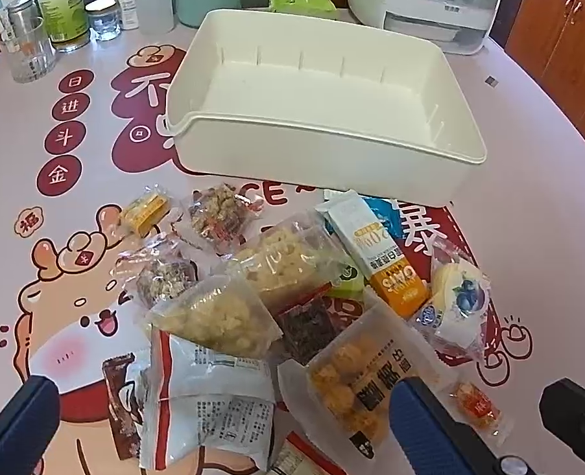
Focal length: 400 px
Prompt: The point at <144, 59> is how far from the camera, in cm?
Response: 53.8 centimetres.

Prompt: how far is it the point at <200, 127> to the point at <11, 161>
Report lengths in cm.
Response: 26.3 centimetres.

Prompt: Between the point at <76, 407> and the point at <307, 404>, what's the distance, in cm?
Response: 18.0 centimetres.

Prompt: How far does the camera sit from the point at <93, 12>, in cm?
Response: 53.1 centimetres.

